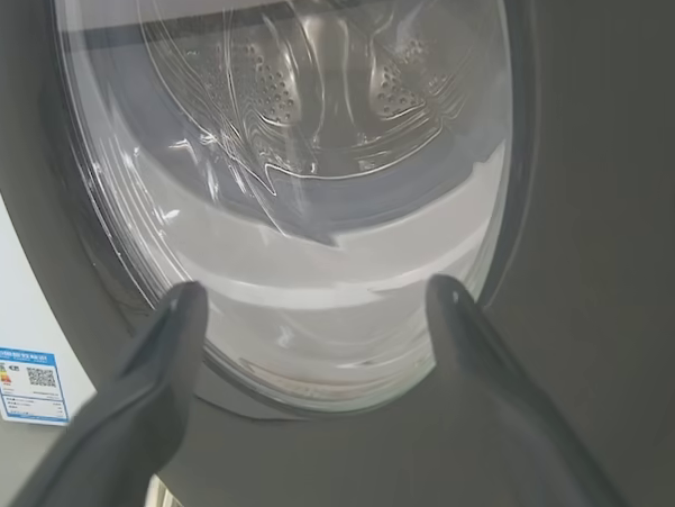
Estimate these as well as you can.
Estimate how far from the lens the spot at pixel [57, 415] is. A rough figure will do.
Approx. 58 cm
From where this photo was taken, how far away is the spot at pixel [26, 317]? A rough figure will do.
Approx. 50 cm
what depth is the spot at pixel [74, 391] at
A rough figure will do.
Approx. 56 cm
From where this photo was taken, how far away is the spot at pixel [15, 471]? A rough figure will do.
Approx. 57 cm
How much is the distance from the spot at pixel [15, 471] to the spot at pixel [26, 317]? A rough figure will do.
Approx. 18 cm
